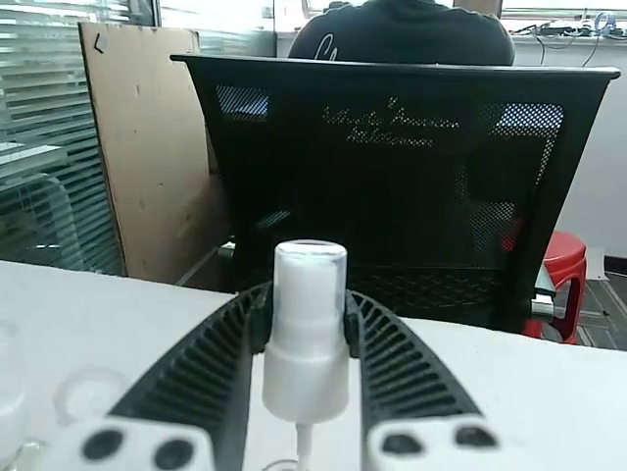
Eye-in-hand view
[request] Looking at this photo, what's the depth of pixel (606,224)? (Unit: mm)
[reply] 1937 millimetres
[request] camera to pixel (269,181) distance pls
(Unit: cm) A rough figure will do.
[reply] 60 centimetres
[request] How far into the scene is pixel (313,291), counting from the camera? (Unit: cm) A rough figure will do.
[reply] 13 centimetres
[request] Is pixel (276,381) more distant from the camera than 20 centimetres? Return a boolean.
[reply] false
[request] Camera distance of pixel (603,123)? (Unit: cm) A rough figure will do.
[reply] 178 centimetres
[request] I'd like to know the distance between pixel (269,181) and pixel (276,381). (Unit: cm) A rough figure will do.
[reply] 49 centimetres
